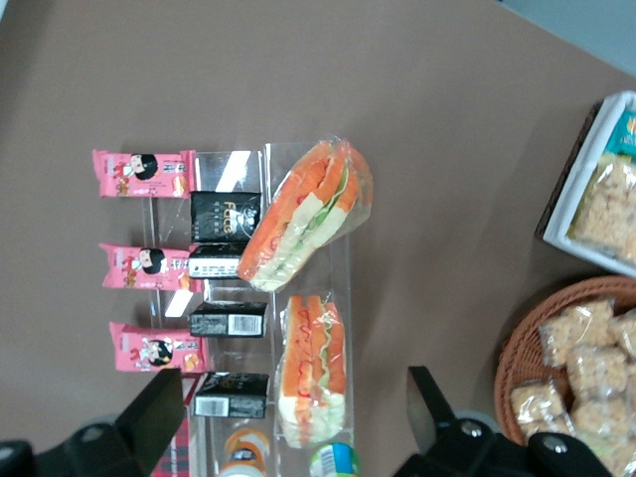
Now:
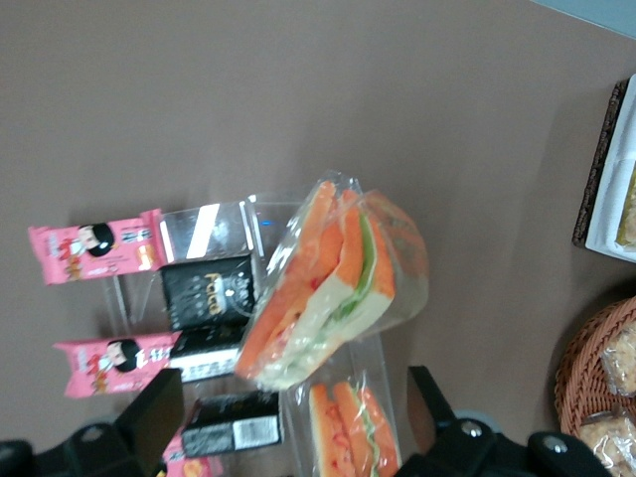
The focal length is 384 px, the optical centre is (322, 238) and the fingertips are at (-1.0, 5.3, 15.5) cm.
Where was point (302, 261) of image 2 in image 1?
[292, 181]
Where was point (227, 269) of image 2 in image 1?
[240, 200]
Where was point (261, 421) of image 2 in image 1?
[250, 317]
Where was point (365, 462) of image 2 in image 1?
[319, 344]
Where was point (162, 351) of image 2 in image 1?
[181, 262]
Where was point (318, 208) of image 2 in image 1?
[313, 154]
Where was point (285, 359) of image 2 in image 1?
[274, 262]
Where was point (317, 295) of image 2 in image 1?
[300, 208]
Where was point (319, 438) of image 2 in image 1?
[290, 326]
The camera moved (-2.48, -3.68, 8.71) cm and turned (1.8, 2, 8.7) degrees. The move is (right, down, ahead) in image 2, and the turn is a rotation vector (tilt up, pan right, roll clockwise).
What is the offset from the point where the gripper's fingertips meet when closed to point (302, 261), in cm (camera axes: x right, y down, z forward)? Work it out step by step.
Match in image 1: (292, 181)
Lens distortion: small
Without the rotation = (292, 181) rotated by (-1.8, -2, -8.7) degrees = (271, 199)
Parallax in y = 199 - 261 = -62 px
Pixels from centre = 199 - 238 = -39 px
Depth = (focal length × move down - pixels from centre × move ahead) / parallax = (384 × (-3.68) - (-39) × 8.71) / (-62) = (-1413.12 - (-339.69)) / (-62) = -1073.43 / (-62) = 17.3 cm
Right of the camera = (x - centre x) × depth / focal length = (302 - 322) × 17.3 / 384 = -0.9 cm
Down from the camera = (y - centre y) × depth / focal length = (261 - 238) × 17.3 / 384 = 1.0 cm
From the fingertips = (right, down, depth) - fingertips = (-0.9, 1.0, 17.3) - (-1.0, 5.3, 15.5) = (0.1, -4.3, 1.8) cm
Between the fingers? no
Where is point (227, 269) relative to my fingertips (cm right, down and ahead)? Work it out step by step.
Match in image 1: (240, 200)
Lens distortion: small
Without the rotation = (240, 200) rotated by (-1.8, -2, -8.7) degrees = (222, 226)
Parallax in y = 226 - 269 = -43 px
Pixels from centre = 226 - 238 = -12 px
Depth = (focal length × move down - pixels from centre × move ahead) / parallax = (384 × (-3.68) - (-12) × 8.71) / (-43) = (-1413.12 - (-104.52)) / (-43) = -1308.6 / (-43) = 30.4 cm
Right of the camera = (x - centre x) × depth / focal length = (227 - 322) × 30.4 / 384 = -7.5 cm
Down from the camera = (y - centre y) × depth / focal length = (269 - 238) × 30.4 / 384 = 2.5 cm
From the fingertips = (right, down, depth) - fingertips = (-7.5, 2.5, 30.4) - (-1.0, 5.3, 15.5) = (-6.5, -2.8, 14.9) cm
Between the fingers? no
